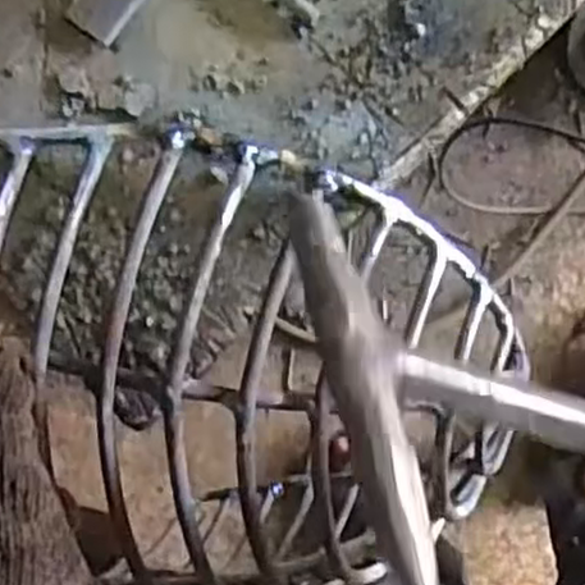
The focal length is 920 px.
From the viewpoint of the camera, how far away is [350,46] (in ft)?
0.951

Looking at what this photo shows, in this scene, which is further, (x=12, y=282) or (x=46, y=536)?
(x=12, y=282)

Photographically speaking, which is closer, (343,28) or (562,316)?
(343,28)

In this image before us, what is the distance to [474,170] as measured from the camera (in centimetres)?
116.6

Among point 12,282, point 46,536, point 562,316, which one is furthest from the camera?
point 562,316

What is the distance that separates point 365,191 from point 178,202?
2.30 inches

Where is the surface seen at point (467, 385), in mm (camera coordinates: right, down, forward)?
(39, 21, 202)

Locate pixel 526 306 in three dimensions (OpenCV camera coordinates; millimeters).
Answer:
(300, 18, 1166)

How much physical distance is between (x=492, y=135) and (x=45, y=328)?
0.980 metres

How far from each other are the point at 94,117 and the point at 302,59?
0.223ft

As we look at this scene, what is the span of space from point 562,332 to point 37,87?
98.2 cm

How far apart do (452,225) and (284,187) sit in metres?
0.911

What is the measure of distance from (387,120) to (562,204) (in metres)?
0.938

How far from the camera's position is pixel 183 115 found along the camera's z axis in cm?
29.0

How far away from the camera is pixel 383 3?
11.47 inches

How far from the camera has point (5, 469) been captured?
0.255m

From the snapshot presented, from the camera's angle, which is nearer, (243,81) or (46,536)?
(46,536)

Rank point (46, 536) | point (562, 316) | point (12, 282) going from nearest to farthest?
1. point (46, 536)
2. point (12, 282)
3. point (562, 316)

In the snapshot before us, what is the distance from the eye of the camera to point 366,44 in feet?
0.952

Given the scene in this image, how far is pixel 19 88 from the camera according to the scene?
293 mm

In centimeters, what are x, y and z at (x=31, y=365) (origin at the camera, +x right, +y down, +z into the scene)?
(-7.5, 2.1, 26.4)

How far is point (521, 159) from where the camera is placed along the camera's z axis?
3.836ft

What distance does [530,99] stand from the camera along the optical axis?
115.9 cm
